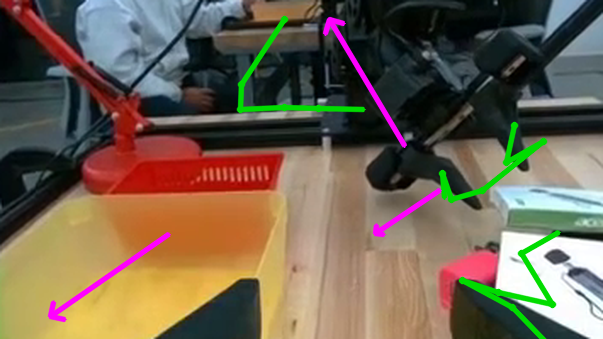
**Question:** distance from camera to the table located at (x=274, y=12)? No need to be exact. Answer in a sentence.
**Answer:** The camera is 2400 millimetres from the table located at (x=274, y=12).

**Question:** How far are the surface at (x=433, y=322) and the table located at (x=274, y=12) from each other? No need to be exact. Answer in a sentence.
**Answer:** It's about 2181 millimetres.

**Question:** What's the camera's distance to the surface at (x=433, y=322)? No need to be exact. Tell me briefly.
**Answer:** Approximately 371 millimetres.

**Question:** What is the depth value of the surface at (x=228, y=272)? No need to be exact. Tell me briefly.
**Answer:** Roughly 456 millimetres from the viewpoint.

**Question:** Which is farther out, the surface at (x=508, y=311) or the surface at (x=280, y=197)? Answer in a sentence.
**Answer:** It would be the surface at (x=280, y=197).

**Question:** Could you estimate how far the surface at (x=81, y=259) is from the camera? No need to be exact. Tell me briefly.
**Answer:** Somewhere near 451 millimetres.

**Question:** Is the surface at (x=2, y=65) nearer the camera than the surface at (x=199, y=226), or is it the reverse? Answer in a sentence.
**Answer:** The surface at (x=199, y=226) is in front.

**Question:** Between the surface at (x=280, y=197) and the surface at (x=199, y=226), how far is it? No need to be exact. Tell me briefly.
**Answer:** Roughly 78 millimetres in a straight line.

